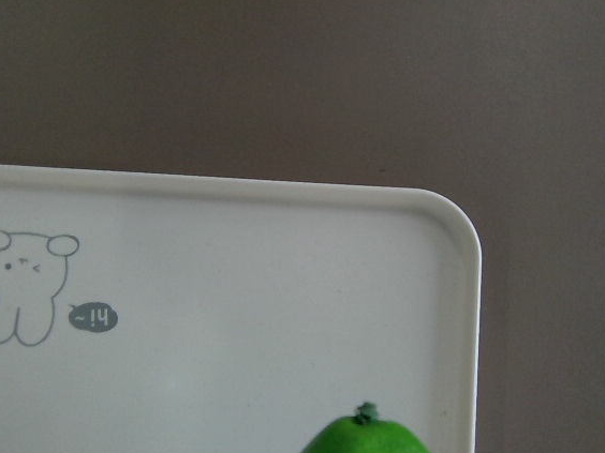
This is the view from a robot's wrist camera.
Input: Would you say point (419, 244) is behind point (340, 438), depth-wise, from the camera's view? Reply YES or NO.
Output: YES.
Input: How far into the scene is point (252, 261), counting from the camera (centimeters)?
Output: 27.2 centimeters.
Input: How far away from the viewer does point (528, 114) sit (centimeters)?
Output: 26.4 centimeters.
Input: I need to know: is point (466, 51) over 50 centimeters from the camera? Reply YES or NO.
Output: NO.
